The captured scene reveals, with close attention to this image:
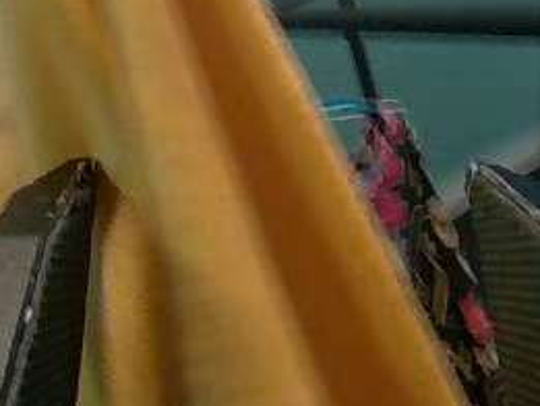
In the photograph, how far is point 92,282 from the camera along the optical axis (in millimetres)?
96

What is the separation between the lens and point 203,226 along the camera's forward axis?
3.59 inches

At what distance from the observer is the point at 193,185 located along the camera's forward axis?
0.091 m

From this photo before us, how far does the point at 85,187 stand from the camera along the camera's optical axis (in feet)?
0.294

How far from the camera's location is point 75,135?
105 mm

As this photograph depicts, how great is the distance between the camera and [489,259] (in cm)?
10.0

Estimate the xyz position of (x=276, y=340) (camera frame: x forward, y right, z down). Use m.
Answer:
(0.095, 0.000, 0.015)

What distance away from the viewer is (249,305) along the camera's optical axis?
3.70 inches

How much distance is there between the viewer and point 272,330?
0.095 metres

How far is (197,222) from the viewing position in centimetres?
9.1
